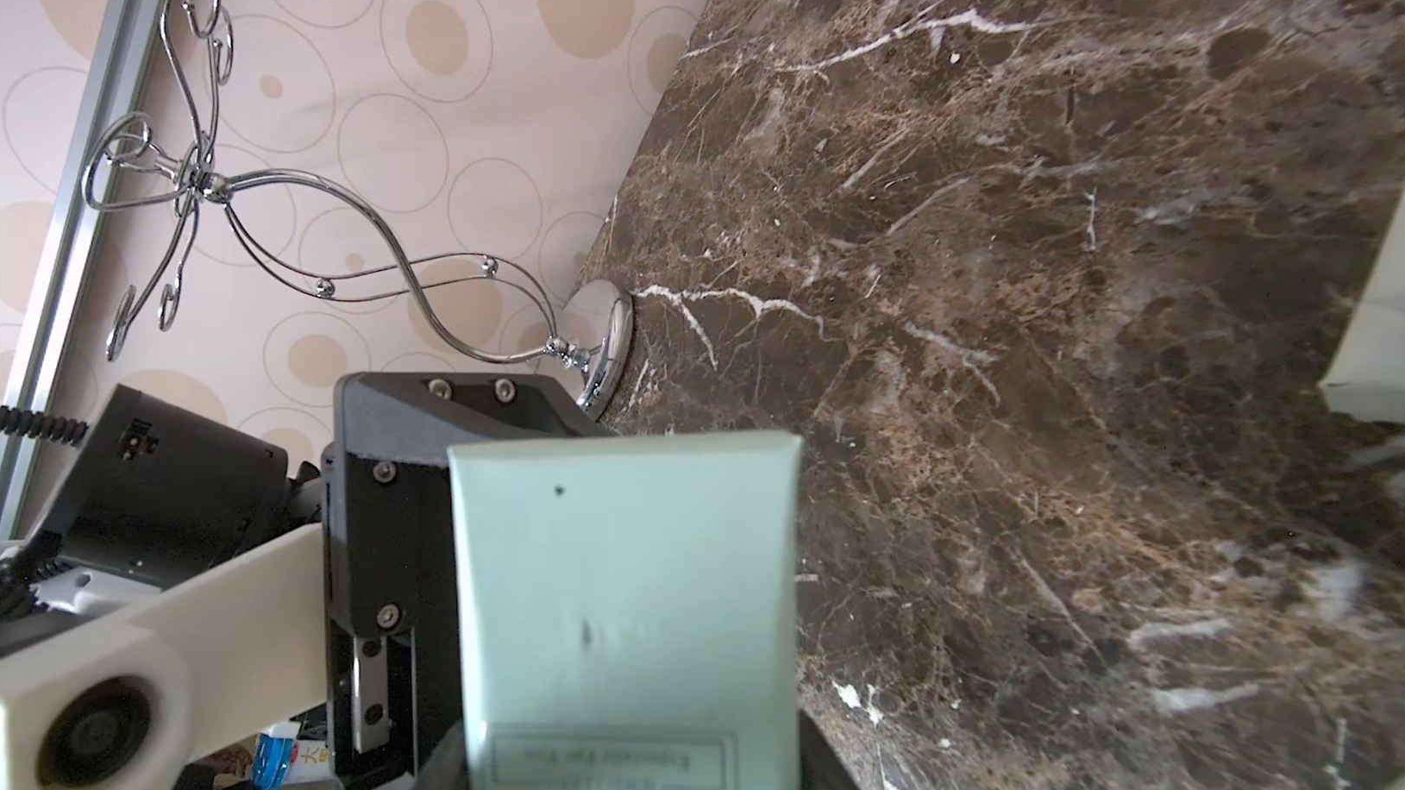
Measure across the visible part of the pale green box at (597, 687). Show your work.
Real size ≈ 4.5 cm
Edges: (464, 689), (795, 686)
Size in the image = √((795 − 464)² + (689 − 686)²) = 331 px
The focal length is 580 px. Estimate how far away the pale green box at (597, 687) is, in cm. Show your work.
Depth = focal length × real size ÷ size in the image = 580 × 4.5 ÷ 331 = 7.9 cm
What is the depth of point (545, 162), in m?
0.64
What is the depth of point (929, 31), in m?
0.32
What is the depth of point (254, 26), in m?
0.51
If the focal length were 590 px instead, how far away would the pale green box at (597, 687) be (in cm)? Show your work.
Depth = focal length × real size ÷ size in the image = 590 × 4.5 ÷ 331 = 8.0 cm
